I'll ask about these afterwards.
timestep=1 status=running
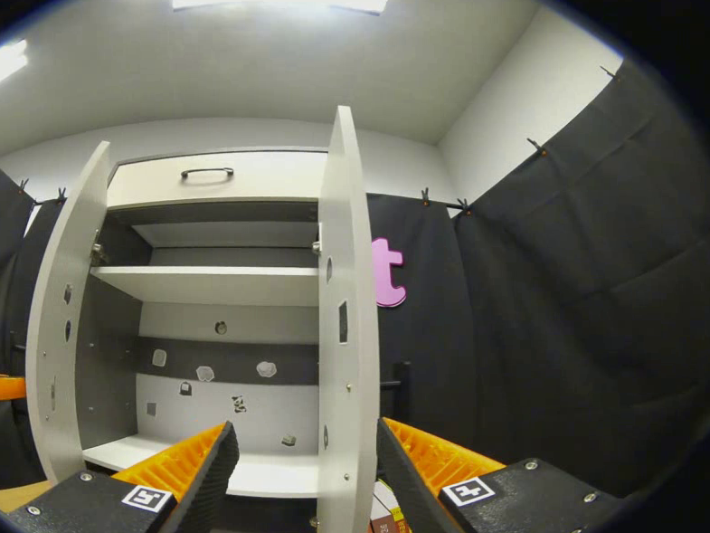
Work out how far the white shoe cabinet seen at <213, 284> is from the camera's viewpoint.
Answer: 0.55 m.
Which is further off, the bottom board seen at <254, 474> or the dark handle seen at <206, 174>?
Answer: The dark handle is farther.
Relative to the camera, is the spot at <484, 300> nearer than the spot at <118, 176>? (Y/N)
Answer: N
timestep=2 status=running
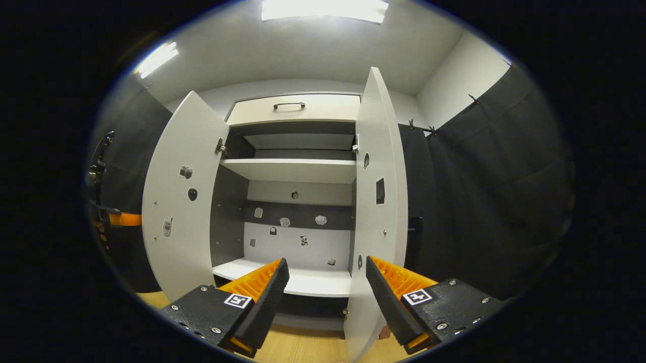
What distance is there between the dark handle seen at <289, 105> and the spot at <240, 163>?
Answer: Approximately 0.31 m.
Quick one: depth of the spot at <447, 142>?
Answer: Estimated at 0.88 m.
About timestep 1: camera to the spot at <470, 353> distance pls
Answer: That's 1.03 m.
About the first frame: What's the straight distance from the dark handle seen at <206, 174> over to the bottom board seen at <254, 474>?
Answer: ~0.75 m
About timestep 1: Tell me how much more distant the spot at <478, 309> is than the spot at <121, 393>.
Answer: 0.63 m, approximately.
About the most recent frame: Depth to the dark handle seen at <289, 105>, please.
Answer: It's about 0.55 m away.
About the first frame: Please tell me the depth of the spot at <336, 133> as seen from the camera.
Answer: It's roughly 0.34 m from the lens.
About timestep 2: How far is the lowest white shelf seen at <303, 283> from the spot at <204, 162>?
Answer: It's about 0.57 m.
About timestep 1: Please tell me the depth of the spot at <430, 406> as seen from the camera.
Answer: It's roughly 0.89 m from the lens.
